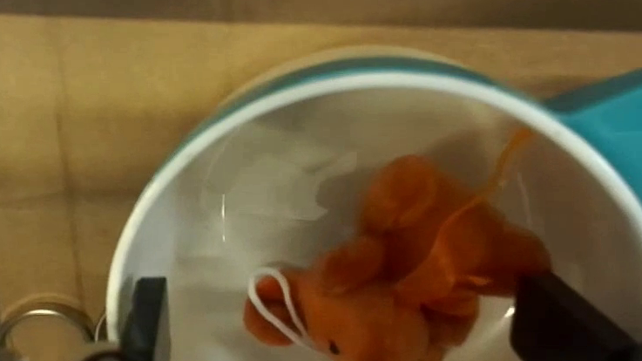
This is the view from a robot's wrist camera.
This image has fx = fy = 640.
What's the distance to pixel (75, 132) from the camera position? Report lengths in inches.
Close to 7.8 inches.
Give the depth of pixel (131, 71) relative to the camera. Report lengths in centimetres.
It's about 19.2 centimetres away.
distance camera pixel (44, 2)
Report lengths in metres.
Estimated at 0.185 metres.
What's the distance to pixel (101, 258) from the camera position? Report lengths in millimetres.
Maybe 211 millimetres.
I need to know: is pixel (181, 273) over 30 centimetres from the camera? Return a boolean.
False
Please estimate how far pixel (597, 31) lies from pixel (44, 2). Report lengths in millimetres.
It comes to 159 millimetres.
